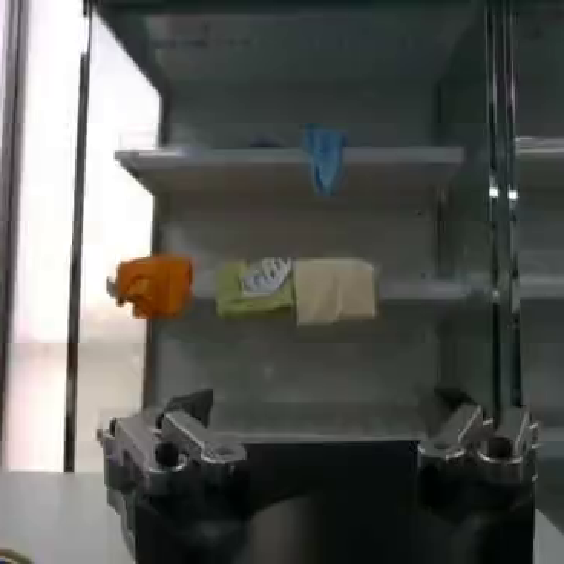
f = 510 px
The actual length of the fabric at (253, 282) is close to 0.18 meters.
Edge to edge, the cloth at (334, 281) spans 0.19 meters.
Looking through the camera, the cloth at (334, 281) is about 1.22 meters away.
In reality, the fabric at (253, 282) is 0.13 meters wide.
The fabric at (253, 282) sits 1.23 meters from the camera.
